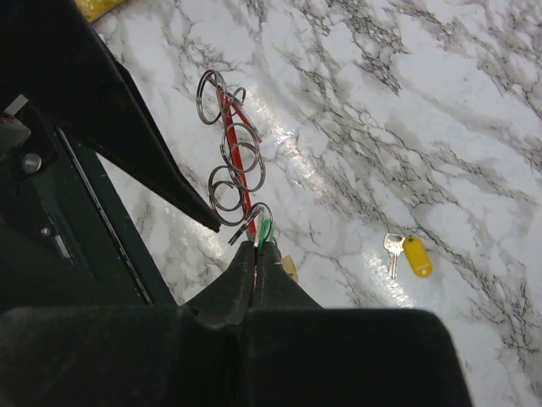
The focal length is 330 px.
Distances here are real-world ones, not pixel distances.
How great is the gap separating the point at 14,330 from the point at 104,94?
6.9 cm

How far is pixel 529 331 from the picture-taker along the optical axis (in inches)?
14.20

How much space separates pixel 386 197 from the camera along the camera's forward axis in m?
0.400

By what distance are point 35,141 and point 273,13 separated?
0.385 metres

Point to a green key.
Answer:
(265, 230)

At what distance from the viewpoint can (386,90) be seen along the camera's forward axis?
16.35 inches

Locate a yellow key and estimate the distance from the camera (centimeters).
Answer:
[418,257], 38.1 centimeters

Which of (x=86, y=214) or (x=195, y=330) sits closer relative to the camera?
(x=195, y=330)

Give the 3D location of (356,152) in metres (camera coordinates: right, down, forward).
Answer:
(0.103, -0.066, 0.412)

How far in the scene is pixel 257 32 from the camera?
1.476ft

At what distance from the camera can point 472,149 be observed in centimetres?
39.2

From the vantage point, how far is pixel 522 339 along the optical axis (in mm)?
361

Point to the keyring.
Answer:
(240,171)

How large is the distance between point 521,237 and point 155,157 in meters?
0.419

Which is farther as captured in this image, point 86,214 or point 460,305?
point 86,214

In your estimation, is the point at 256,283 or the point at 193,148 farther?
the point at 193,148

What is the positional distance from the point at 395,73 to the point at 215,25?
0.833ft

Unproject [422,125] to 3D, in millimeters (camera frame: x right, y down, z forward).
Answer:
(182, -97, 404)

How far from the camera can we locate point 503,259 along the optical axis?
14.68 inches

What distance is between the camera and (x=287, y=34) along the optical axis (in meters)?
0.444
